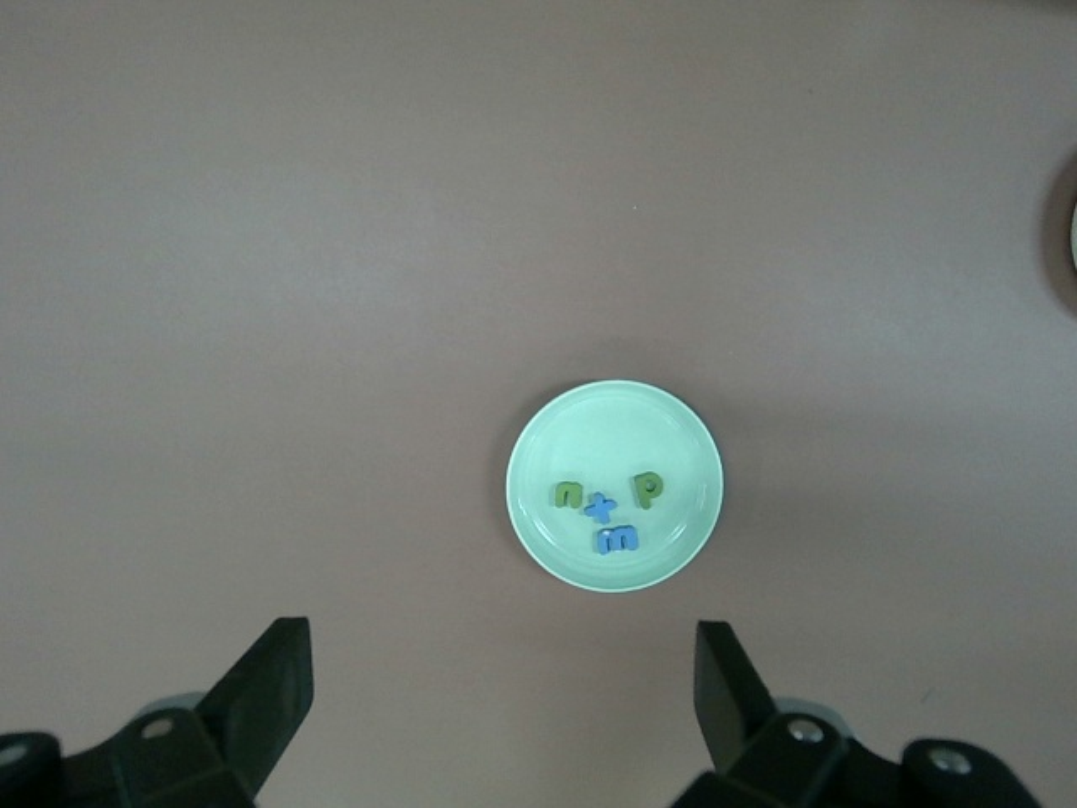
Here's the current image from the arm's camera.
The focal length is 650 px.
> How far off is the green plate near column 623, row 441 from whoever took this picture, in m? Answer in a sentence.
I'd estimate 0.617 m.
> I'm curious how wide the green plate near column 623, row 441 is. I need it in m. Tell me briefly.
About 0.199 m across.
